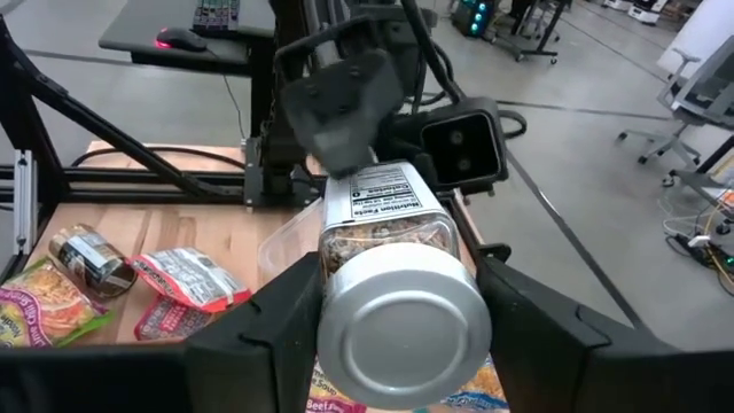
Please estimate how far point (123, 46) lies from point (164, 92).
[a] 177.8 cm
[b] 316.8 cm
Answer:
a
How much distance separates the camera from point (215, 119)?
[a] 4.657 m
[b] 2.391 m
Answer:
b
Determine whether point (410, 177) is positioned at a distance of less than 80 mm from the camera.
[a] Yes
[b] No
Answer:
b
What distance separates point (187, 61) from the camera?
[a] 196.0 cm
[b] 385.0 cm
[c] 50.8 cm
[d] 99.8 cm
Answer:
d
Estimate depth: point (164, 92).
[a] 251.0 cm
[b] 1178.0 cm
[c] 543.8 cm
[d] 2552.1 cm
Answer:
a
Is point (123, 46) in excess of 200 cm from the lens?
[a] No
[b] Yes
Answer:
a
